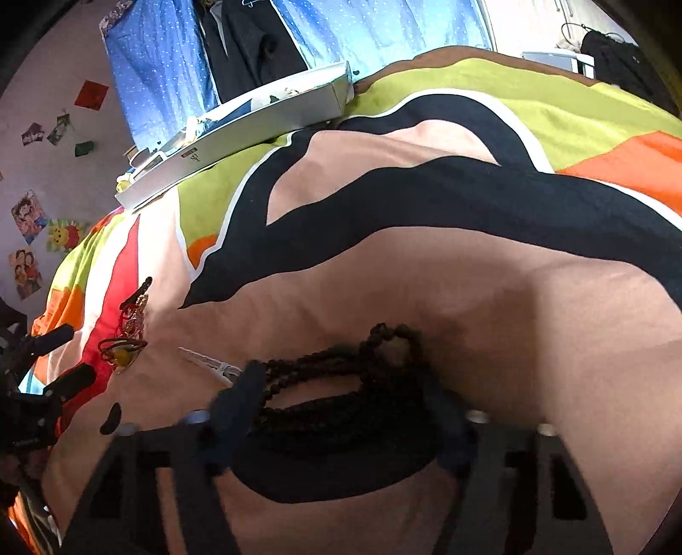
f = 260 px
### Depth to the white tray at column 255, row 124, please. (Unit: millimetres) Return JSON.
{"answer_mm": 196}

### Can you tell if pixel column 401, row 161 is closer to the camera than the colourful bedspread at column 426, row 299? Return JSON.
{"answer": false}

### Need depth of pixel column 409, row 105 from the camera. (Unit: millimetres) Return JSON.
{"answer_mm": 191}

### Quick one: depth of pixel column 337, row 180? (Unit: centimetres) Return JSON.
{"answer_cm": 17.1}

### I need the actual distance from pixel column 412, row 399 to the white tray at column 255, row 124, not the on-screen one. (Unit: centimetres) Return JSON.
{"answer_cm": 24.8}

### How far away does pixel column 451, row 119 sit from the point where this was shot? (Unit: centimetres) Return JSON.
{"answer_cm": 16.5}

